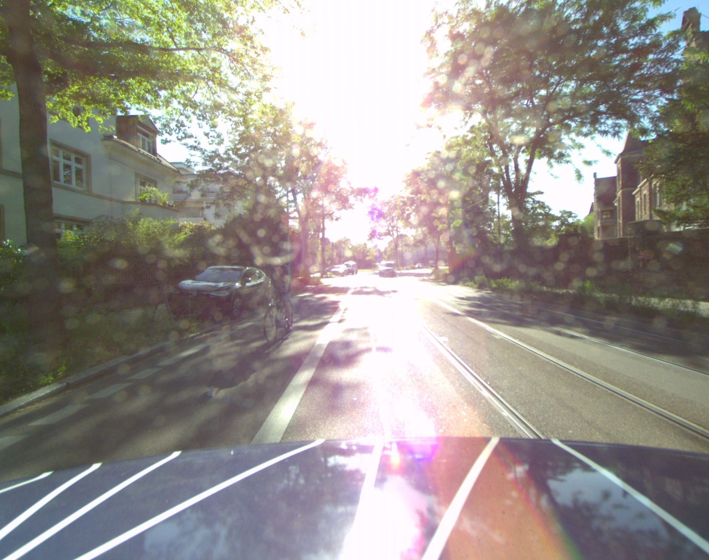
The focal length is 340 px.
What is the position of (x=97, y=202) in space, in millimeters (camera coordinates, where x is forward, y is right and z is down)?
(17836, -12636, -3877)

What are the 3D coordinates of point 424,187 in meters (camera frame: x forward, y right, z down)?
(25.33, 5.43, -7.11)

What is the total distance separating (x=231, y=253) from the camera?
28.0 meters

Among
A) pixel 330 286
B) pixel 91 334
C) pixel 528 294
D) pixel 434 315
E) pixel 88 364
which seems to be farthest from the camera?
pixel 330 286

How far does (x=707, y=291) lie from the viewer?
9.47m

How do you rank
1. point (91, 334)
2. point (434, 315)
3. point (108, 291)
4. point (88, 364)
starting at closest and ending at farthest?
point (88, 364), point (91, 334), point (434, 315), point (108, 291)

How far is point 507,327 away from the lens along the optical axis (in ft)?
27.6

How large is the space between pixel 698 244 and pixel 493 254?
1679 centimetres

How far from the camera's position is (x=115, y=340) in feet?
23.1

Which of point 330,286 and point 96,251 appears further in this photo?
point 330,286

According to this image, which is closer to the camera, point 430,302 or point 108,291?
point 108,291

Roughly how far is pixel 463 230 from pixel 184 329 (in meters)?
37.7

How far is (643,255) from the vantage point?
11.7m

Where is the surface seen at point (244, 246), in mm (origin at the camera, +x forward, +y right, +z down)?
(27469, -8516, -2687)

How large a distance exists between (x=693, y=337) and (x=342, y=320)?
830 cm

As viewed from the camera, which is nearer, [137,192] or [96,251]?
[96,251]

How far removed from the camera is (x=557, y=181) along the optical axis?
17.7 metres

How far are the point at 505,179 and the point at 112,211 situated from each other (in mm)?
19836

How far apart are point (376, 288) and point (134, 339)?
1603cm

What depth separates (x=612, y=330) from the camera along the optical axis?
8777 mm

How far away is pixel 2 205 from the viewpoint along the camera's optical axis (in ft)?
44.2

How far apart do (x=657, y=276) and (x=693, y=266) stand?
1.35 meters

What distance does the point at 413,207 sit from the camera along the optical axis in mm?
48903
